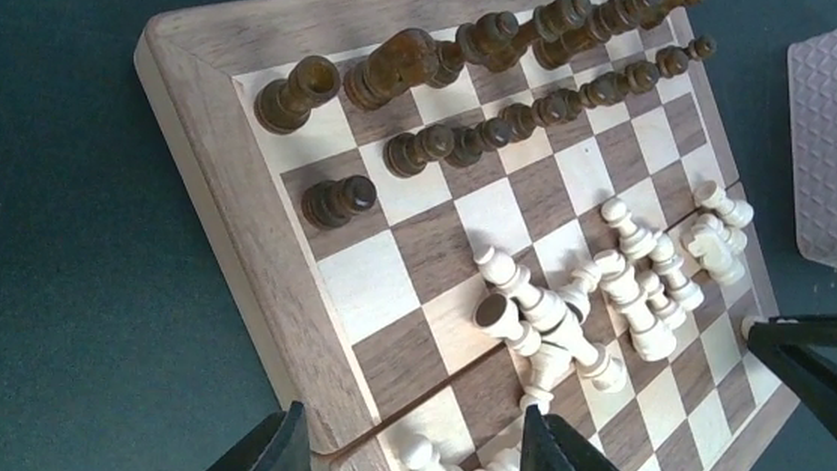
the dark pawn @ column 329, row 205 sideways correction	Left by 0.027 meters.
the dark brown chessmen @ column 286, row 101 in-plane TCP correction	Left by 0.040 meters, up by 0.033 meters.
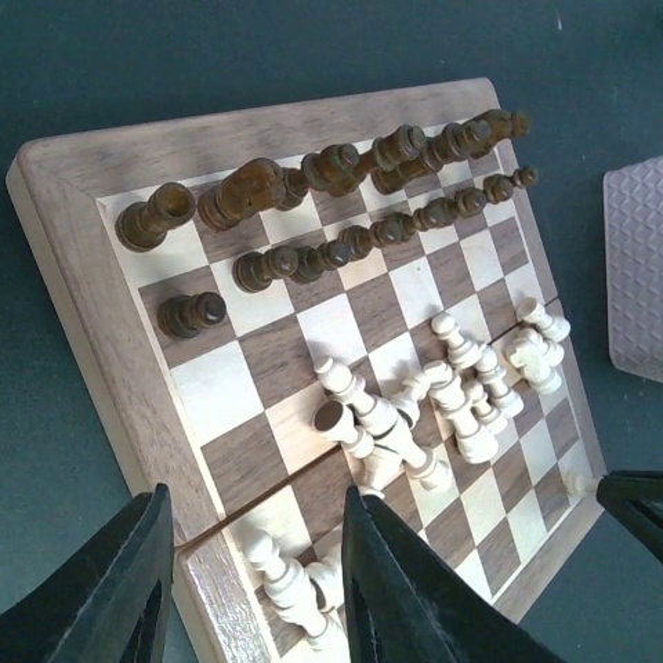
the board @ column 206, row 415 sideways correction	Left by 0.020 meters.
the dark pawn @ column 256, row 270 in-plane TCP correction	Left by 0.002 meters, up by 0.007 meters.
